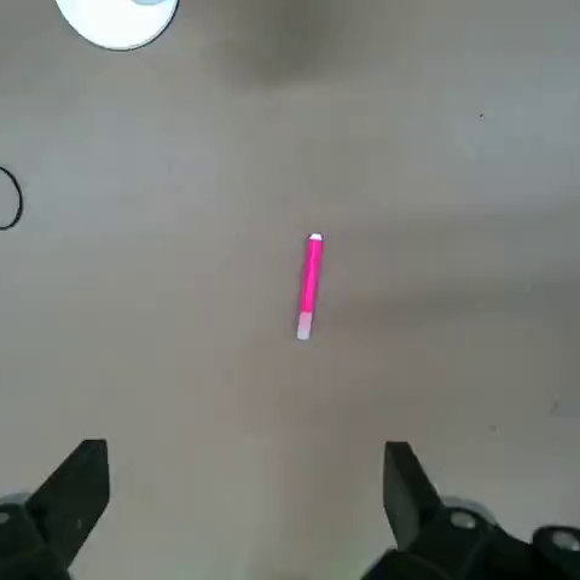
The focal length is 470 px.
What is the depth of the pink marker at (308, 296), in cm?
57.9
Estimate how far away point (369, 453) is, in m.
0.635
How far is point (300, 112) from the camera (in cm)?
54.7
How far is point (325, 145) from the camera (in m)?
0.554
